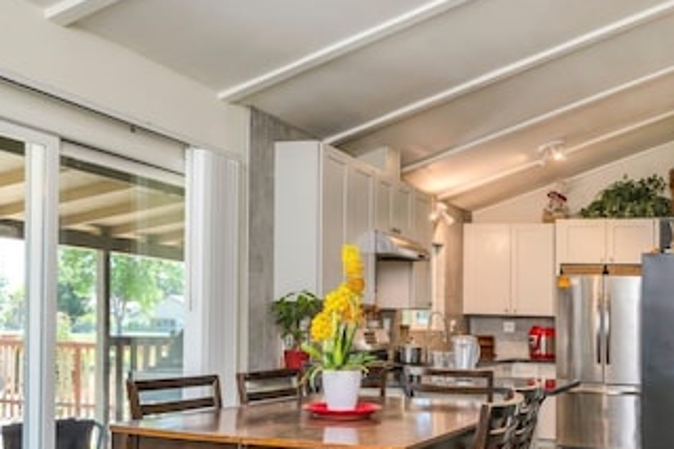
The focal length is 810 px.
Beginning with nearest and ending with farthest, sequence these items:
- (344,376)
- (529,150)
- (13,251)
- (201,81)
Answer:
1. (344,376)
2. (13,251)
3. (201,81)
4. (529,150)

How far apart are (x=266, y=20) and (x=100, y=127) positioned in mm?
889

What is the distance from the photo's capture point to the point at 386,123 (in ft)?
18.2

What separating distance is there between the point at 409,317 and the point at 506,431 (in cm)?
413

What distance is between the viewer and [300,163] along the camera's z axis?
4.92 meters

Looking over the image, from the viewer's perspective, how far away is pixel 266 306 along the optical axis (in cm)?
474

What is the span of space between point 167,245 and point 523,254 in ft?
15.1

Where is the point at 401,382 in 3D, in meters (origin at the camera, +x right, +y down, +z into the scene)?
(0.42, 1.04, 5.23)

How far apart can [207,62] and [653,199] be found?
16.8 ft

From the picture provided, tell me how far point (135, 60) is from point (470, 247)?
5.01 metres

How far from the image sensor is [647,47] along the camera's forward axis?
5.32m

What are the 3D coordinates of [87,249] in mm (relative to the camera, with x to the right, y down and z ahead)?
(-1122, 128, 3890)

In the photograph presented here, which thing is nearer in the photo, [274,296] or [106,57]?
[106,57]

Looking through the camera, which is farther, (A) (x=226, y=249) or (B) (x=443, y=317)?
(B) (x=443, y=317)

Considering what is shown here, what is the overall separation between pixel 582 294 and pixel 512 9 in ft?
11.5

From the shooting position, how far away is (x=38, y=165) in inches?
142

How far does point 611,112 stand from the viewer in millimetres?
6594

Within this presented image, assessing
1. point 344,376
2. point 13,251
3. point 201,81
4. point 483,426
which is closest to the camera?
point 483,426

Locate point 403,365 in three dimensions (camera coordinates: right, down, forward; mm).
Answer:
(487, 1031, 5813)

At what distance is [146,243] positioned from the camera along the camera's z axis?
4258 mm

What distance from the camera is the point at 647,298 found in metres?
5.49

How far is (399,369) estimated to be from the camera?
581 cm

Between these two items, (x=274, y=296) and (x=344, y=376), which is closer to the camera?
(x=344, y=376)
